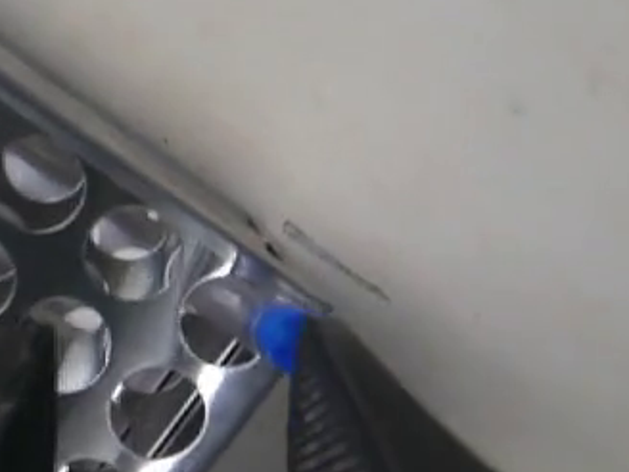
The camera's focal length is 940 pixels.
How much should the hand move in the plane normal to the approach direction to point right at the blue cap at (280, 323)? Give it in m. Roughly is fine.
0.02 meters to the right; 0.02 meters down.
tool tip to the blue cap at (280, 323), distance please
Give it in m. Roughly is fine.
About 0.06 meters.
